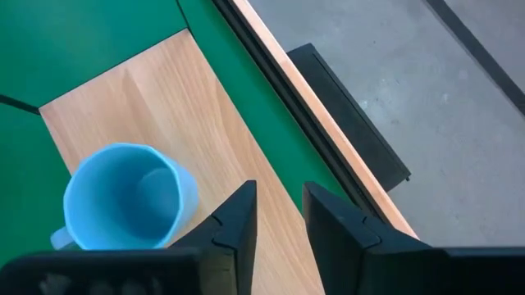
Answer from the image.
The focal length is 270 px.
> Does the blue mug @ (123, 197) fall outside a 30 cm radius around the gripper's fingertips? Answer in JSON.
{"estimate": false}
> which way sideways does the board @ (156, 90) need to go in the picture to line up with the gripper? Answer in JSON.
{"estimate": "right"}
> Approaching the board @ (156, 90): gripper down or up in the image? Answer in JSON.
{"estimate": "up"}
